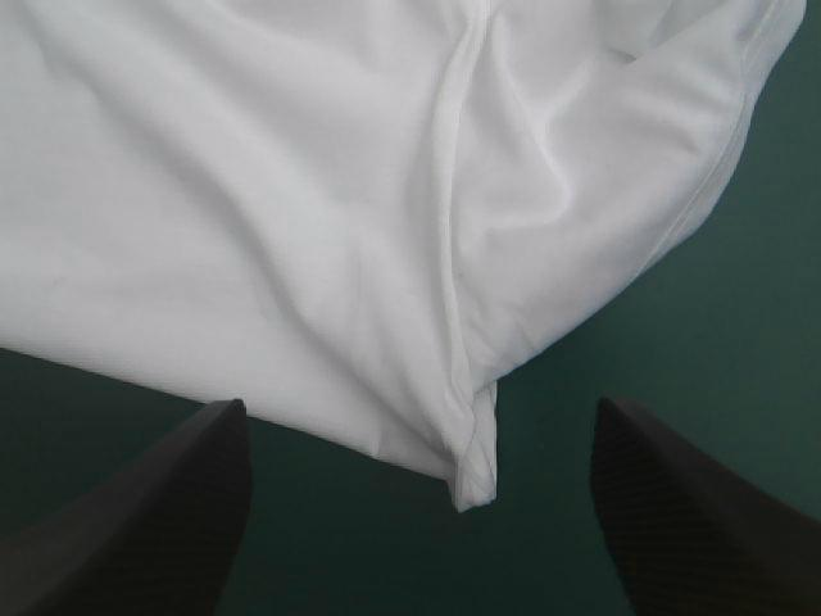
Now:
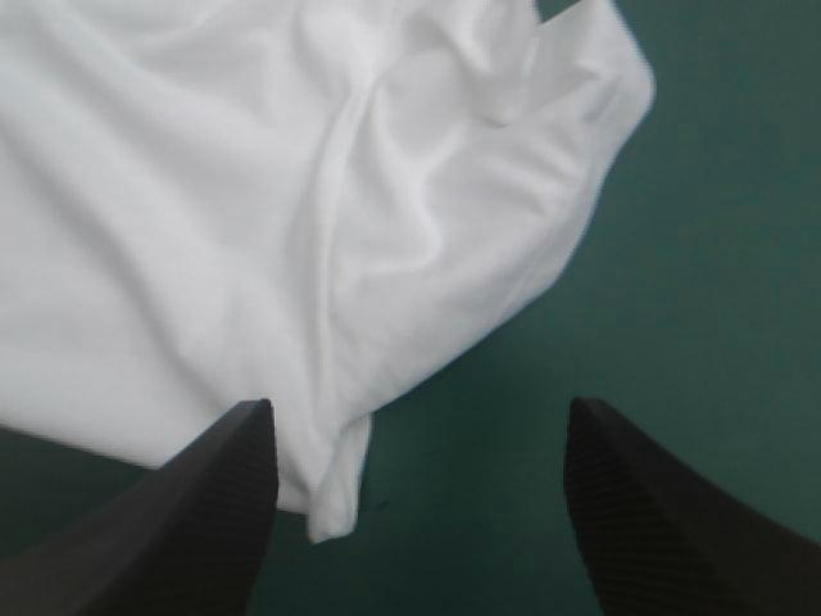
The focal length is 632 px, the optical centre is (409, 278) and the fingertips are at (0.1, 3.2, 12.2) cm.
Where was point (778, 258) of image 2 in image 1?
out of view
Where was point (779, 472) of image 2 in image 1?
out of view
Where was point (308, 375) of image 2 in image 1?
[437, 338]
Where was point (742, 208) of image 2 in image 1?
out of view
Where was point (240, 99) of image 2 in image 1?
[346, 43]
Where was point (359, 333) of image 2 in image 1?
[489, 292]
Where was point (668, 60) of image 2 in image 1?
out of view
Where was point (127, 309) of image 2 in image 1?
[246, 269]
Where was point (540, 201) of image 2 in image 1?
[691, 137]
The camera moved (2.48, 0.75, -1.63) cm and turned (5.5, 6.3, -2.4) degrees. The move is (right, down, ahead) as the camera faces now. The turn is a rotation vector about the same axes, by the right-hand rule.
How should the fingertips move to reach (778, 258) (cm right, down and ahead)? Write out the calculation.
Same point in image 1: out of view, so can't triangulate
Estimated depth ~ 27.6 cm
Right of the camera ~ 15.9 cm
Down from the camera ~ -0.8 cm
From the fingertips = (right, down, depth) - fingertips = (15.9, -0.8, 27.6) - (0.1, 3.2, 12.2) = (15.8, -4.0, 15.4) cm
Between the fingers? no
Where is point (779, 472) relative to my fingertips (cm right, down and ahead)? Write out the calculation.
Same point in image 1: out of view, so can't triangulate
Estimated depth ~ 27.0 cm
Right of the camera ~ 15.6 cm
Down from the camera ~ 8.2 cm
From the fingertips = (right, down, depth) - fingertips = (15.6, 8.2, 27.0) - (0.1, 3.2, 12.2) = (15.5, 5.0, 14.8) cm
Between the fingers? no
